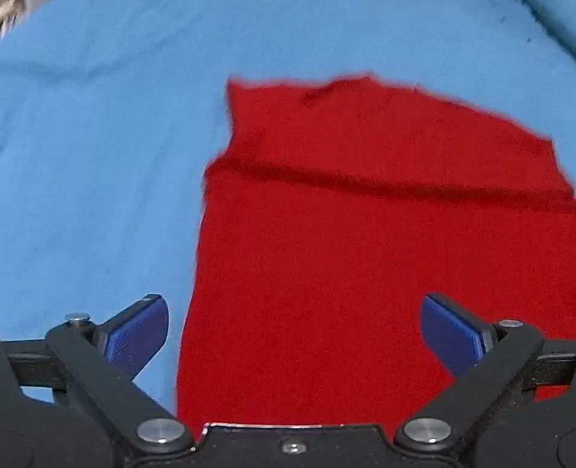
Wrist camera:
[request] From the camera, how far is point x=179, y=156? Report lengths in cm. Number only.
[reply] 43.1
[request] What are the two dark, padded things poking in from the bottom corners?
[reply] They are the fingers of a gripper.
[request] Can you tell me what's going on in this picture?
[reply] A two-fingered gripper is held over a large piece of cloth that lies partly folded on a differently coloured fabric surface.
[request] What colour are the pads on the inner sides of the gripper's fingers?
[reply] The pads are blue.
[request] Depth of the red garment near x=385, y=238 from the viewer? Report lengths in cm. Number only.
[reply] 39.1
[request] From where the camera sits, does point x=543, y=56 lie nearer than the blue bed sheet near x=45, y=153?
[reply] Nope
